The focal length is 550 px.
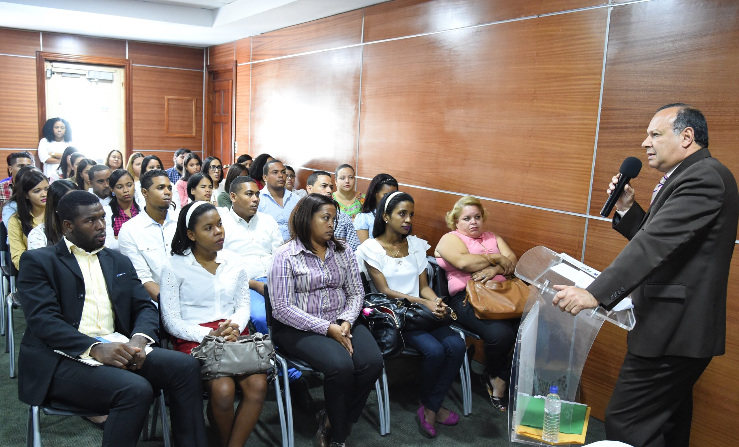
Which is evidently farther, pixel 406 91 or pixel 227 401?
pixel 406 91

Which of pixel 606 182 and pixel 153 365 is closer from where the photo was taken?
pixel 153 365

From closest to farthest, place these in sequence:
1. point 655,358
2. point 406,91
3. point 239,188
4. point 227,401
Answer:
point 655,358
point 227,401
point 239,188
point 406,91

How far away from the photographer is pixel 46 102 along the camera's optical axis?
8.69 metres

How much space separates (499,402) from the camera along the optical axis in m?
3.67

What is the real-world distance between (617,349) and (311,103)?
455 centimetres

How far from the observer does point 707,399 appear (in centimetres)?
306

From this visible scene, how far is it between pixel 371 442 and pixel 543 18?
2.99m

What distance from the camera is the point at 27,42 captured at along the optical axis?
8.35 metres

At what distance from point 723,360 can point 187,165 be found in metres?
5.56

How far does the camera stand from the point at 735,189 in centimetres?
216

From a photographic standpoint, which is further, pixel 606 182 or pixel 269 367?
pixel 606 182

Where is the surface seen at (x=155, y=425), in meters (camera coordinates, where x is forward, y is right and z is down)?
(3.02, -1.17, 1.11)

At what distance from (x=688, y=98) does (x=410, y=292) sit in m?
1.98

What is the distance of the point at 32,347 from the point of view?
2.44 m

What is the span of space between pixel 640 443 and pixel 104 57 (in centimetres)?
927

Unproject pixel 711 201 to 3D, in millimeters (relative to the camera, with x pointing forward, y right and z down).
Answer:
(2104, 1301, -82)

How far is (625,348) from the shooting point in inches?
132

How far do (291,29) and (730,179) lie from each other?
5967 mm

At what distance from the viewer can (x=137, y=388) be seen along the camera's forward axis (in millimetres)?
2385

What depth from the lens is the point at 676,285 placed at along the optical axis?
2178mm

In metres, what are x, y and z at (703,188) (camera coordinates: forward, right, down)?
(2.11, 1.27, -0.13)

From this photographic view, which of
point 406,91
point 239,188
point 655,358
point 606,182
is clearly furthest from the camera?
point 406,91
